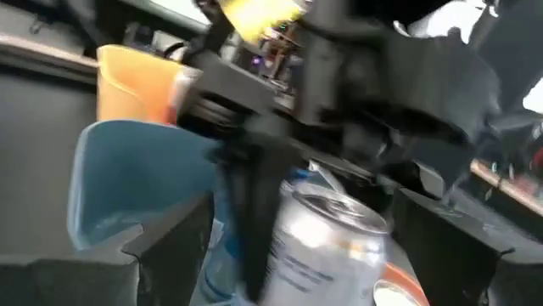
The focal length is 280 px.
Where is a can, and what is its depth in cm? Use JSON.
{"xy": [331, 232], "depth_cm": 12.1}
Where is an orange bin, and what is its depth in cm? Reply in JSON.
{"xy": [137, 75], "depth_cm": 45.4}
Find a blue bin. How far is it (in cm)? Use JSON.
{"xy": [144, 169], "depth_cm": 30.1}
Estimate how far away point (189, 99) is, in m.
0.128
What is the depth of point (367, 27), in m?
0.160
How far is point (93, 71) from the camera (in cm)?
56.9
